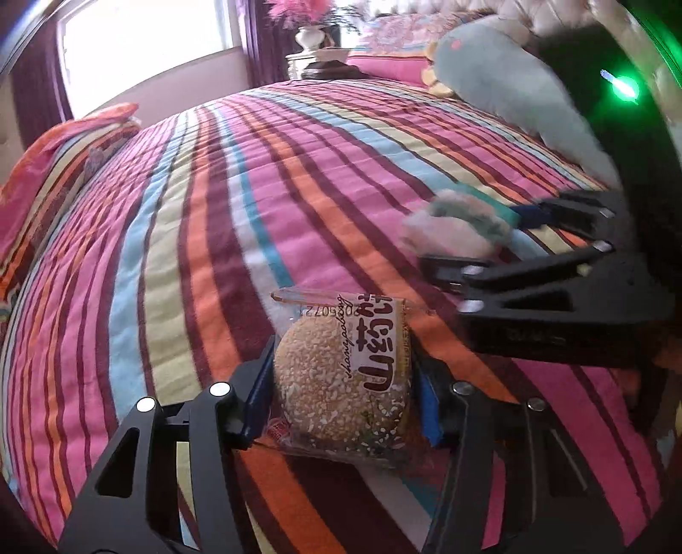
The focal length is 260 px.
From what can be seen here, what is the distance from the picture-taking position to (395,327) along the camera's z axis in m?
0.09

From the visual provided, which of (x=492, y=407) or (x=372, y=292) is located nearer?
(x=492, y=407)

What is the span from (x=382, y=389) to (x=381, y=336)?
19mm

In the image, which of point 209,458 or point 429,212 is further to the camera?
point 429,212

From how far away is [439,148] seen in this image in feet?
0.89

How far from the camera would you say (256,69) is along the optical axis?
63.96 inches

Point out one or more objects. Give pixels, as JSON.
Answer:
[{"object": "vase", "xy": [310, 36]}]

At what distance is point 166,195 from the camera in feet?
0.78

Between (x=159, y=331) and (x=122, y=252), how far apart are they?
11.7cm

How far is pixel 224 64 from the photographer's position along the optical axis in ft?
5.13

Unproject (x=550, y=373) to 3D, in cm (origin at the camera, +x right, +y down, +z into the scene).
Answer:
(10.9, 5.0, 9.7)

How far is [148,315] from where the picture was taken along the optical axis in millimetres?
135

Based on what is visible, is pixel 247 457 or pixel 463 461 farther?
pixel 247 457

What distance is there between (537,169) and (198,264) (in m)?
0.39

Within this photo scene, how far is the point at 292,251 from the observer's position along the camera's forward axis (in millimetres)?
164

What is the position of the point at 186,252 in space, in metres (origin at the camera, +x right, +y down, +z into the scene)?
(-0.114, -0.018, 0.170)

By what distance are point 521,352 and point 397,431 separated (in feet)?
0.17

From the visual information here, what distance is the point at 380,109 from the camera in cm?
40.7
